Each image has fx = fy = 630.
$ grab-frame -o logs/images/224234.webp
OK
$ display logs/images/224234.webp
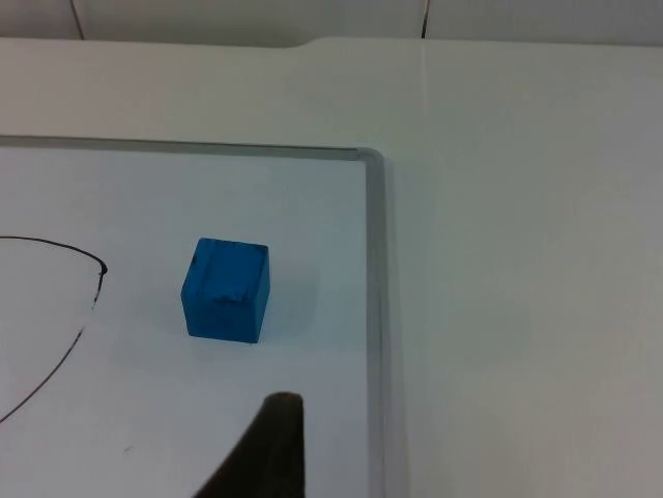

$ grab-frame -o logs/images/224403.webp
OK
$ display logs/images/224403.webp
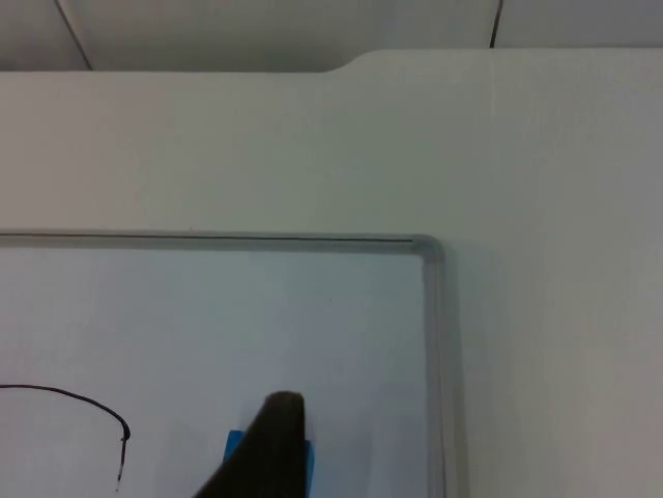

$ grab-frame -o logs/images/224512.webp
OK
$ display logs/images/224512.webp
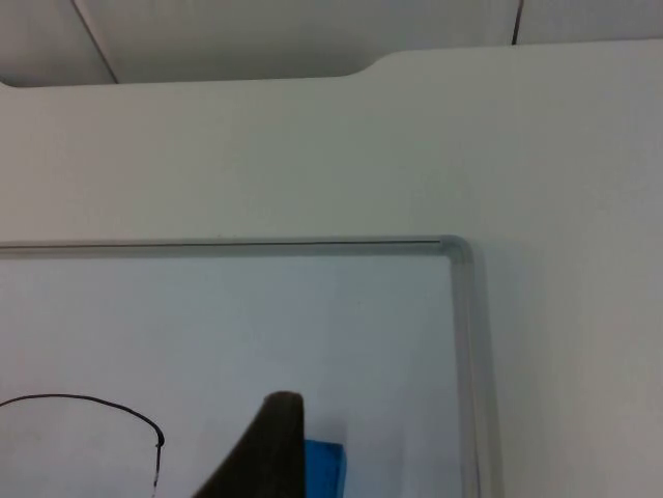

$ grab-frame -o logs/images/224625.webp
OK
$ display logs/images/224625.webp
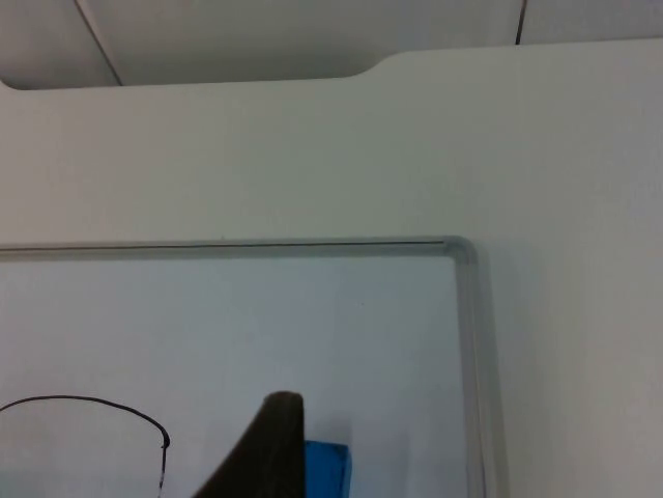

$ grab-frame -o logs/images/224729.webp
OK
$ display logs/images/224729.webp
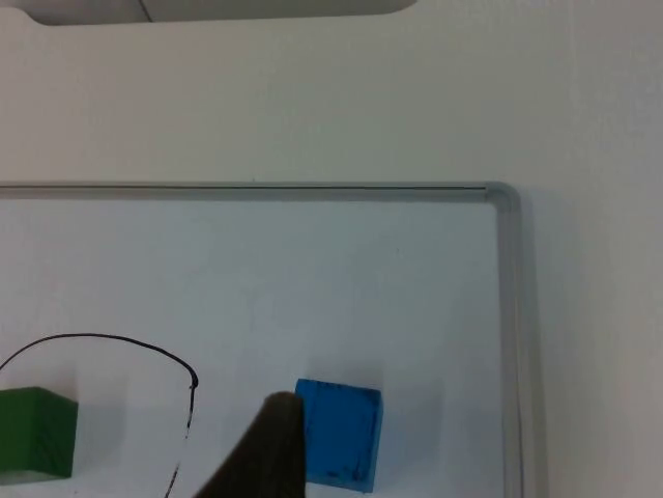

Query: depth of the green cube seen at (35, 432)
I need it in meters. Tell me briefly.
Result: About 0.381 metres.
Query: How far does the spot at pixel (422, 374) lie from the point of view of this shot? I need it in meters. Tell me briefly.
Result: 0.412 metres.
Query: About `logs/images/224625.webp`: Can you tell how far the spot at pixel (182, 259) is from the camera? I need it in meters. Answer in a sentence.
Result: That's 0.511 metres.
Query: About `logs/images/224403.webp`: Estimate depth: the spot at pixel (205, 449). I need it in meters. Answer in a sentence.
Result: It's 0.423 metres away.
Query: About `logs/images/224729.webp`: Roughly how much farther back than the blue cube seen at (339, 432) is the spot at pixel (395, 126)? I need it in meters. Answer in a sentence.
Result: My estimate is 0.161 metres.
